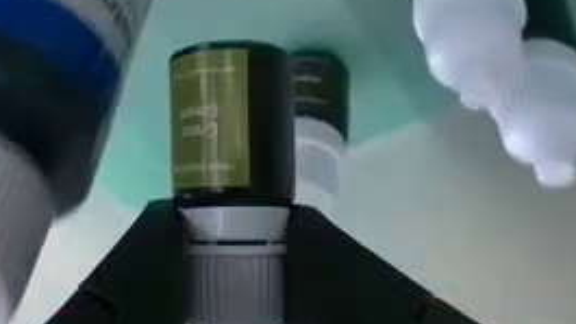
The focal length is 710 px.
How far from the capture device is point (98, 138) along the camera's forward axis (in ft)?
0.319

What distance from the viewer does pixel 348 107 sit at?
0.176 m

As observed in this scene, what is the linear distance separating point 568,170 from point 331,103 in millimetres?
57

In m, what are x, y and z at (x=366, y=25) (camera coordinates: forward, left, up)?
(0.166, -0.018, 0.032)

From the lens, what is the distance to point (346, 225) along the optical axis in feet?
0.739

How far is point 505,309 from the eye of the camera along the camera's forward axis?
9.93 inches

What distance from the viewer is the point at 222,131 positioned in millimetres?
99

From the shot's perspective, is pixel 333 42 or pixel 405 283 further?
pixel 333 42

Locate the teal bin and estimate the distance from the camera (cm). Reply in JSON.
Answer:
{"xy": [509, 51], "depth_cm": 11.9}

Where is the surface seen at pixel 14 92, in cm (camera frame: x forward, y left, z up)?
(8.5, 3.5, 0.9)

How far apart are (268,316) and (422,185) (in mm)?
120

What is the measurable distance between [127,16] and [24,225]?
3.7cm

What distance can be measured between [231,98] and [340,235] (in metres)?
0.024

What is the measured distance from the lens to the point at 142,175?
0.706 ft

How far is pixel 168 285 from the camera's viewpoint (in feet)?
0.255

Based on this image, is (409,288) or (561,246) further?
(561,246)

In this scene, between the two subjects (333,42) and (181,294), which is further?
(333,42)

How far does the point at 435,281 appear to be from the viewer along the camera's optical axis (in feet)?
0.801
